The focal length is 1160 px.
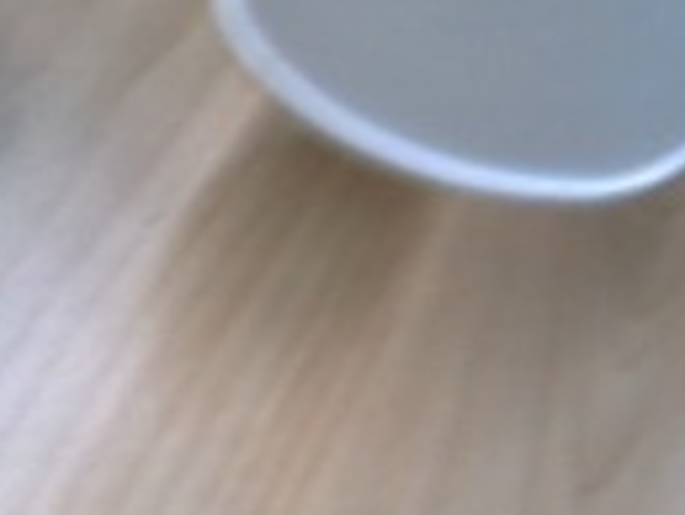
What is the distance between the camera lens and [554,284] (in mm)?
243

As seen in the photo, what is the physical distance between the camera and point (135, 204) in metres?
0.221

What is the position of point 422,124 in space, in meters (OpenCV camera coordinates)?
(0.013, -0.023, 0.207)

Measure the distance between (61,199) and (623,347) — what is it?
0.382ft

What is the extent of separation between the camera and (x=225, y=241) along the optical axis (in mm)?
222

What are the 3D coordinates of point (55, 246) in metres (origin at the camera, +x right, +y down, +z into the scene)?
(-0.053, -0.002, 0.209)

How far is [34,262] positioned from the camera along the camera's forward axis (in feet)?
0.677

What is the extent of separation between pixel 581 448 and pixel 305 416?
0.179ft

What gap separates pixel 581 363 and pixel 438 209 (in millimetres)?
43

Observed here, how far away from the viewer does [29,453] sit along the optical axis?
185 mm

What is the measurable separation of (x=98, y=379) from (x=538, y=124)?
89 millimetres

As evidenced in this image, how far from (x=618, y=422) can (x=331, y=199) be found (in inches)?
2.81

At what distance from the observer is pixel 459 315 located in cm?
23.0

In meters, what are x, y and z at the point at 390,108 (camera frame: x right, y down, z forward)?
(0.008, -0.026, 0.207)

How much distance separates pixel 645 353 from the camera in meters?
0.240

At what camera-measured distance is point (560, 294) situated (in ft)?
0.794

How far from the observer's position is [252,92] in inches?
9.72
